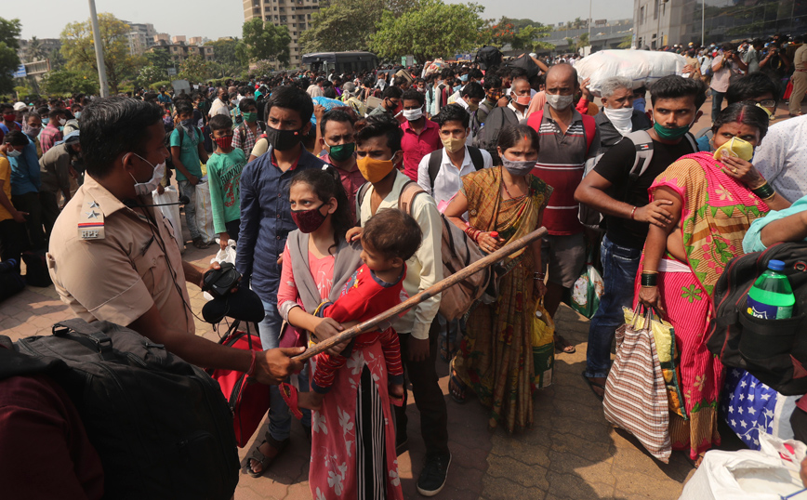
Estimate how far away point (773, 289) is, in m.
1.802
